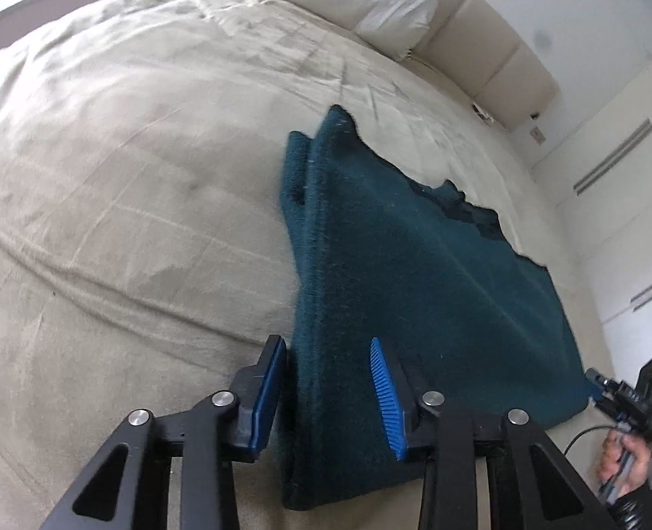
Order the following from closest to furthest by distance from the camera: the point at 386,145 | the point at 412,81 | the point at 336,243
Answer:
the point at 336,243 < the point at 386,145 < the point at 412,81

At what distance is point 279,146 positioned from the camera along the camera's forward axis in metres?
0.21

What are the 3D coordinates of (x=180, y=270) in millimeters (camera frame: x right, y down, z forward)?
(-66, 2, 121)

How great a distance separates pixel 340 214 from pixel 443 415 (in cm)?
12.7

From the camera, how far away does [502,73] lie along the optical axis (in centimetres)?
137.8

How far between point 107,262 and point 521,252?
516 millimetres

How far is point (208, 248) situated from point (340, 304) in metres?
0.07

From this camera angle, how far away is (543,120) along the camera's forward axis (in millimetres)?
1722

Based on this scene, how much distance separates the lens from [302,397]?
112 millimetres

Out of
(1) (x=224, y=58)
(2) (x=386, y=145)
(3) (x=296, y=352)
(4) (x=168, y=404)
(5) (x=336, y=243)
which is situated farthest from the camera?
(2) (x=386, y=145)

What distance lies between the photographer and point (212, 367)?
0.362ft

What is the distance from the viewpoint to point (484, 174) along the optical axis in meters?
0.53

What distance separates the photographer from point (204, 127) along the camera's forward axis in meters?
0.17

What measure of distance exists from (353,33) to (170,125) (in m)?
0.95

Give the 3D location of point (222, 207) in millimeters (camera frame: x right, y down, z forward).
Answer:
(-57, -32, 151)

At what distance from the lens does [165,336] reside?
0.10 meters

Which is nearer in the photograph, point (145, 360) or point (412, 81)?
point (145, 360)

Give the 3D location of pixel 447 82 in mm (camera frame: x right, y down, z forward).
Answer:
(642, -977, 1232)

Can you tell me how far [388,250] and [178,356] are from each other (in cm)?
13.0

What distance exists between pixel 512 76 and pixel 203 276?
2.27 meters

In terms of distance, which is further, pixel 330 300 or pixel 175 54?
pixel 175 54

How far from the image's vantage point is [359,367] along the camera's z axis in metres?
0.13

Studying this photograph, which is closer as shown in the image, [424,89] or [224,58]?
[224,58]
